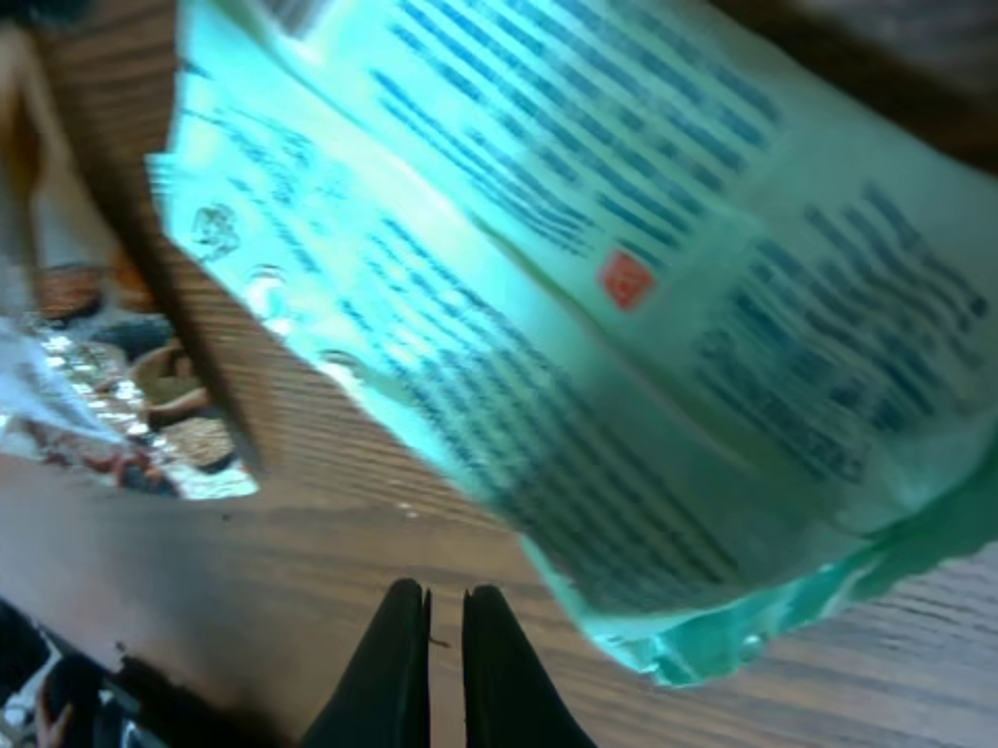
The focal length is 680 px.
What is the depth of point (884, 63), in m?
0.07
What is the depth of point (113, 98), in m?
0.14
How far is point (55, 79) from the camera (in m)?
0.15
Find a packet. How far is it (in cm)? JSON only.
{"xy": [743, 343], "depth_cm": 6.5}
